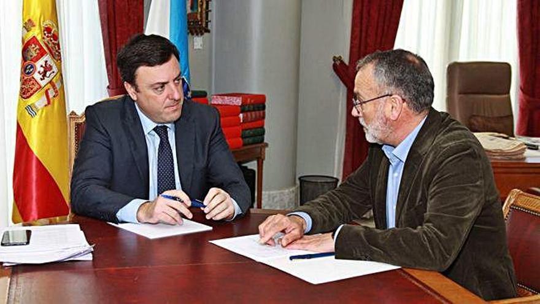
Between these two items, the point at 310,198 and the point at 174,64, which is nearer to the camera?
the point at 174,64

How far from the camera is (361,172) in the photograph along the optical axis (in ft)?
8.49

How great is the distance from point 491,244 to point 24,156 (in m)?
2.25

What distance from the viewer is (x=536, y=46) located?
6.55 m

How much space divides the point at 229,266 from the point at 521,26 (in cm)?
534

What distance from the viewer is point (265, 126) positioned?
584cm

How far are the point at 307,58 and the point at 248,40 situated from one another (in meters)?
0.77

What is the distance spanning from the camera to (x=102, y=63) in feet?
14.3

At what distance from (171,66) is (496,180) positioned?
2256 mm

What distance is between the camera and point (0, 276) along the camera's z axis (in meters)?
1.82

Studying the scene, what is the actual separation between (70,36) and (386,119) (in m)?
2.48

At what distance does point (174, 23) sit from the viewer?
419 cm

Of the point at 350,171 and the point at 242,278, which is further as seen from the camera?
the point at 350,171

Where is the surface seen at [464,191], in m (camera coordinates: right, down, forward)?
(0.53, 0.11, 2.03)

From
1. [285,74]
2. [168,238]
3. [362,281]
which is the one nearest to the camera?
[362,281]

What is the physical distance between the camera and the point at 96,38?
14.1ft

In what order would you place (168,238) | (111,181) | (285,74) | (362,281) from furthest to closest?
1. (285,74)
2. (111,181)
3. (168,238)
4. (362,281)

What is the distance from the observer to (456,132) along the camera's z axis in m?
2.16

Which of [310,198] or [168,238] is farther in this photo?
[310,198]

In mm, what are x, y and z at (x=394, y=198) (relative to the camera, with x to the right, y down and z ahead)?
(393, 147, 2338)

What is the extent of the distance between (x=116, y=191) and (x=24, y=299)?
112 centimetres

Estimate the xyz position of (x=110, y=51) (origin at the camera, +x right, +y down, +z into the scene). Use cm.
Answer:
(-90, -56, 418)

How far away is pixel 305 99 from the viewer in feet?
20.8
